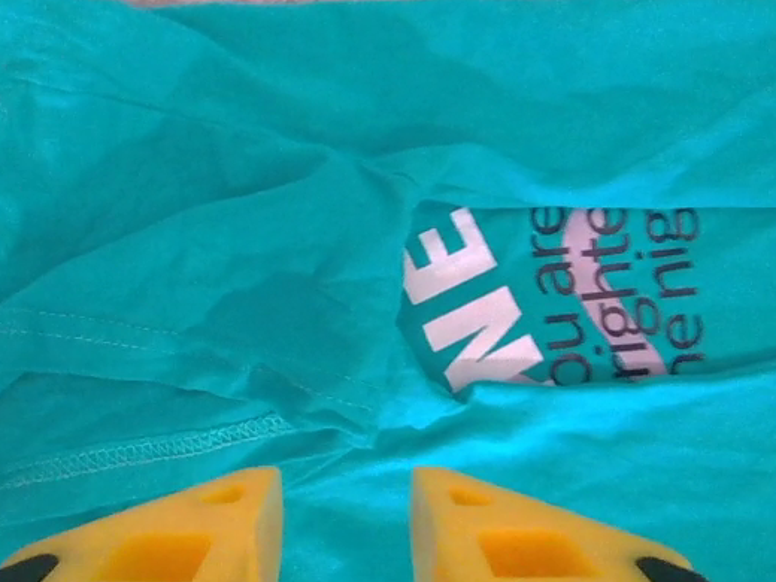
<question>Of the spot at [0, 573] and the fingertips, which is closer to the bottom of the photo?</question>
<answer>The spot at [0, 573].</answer>
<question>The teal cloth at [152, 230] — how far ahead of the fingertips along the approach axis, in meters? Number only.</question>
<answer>0.097</answer>
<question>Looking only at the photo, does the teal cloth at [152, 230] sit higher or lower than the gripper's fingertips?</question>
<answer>Higher.</answer>
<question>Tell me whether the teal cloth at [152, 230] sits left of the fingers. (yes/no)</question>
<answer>Yes.</answer>
